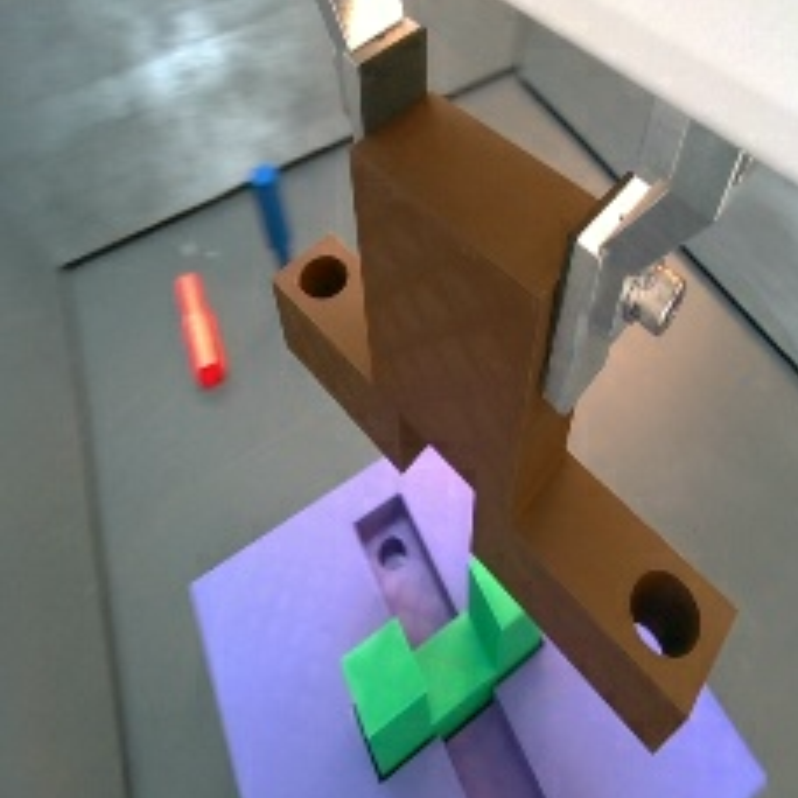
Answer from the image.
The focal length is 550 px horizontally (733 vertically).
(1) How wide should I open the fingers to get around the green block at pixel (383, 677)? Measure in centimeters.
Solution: approx. 3.0 cm
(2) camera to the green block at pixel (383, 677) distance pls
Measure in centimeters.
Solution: approx. 24.7 cm
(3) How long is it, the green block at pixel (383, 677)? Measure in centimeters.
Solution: approx. 6.1 cm
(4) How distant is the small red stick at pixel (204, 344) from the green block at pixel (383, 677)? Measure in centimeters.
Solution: approx. 31.0 cm
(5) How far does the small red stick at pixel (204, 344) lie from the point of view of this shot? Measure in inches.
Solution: approx. 18.5 in
